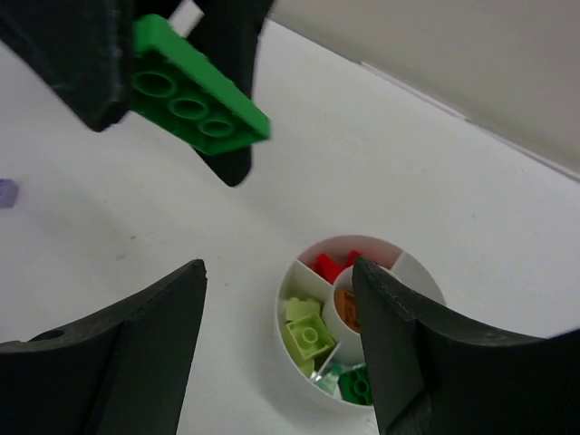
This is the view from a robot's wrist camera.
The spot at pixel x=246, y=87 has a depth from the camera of 16.1 centimetres.
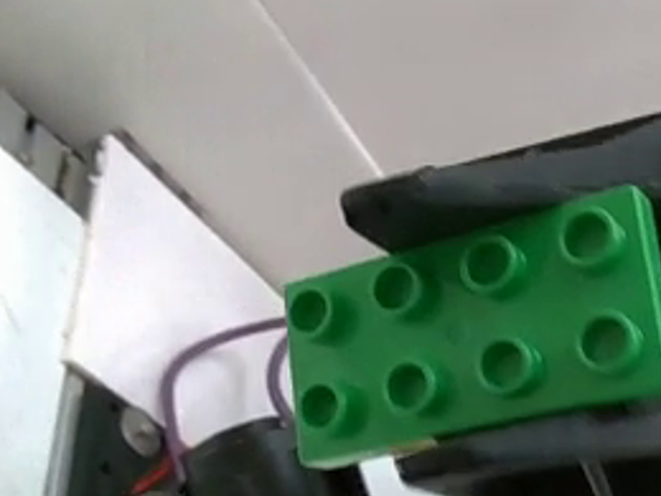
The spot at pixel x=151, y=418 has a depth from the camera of 60.4 centimetres.
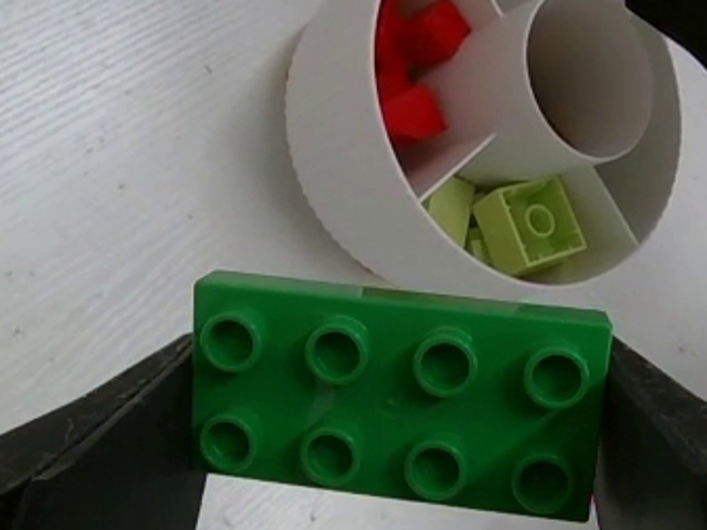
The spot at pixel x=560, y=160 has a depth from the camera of 27.8 centimetres.
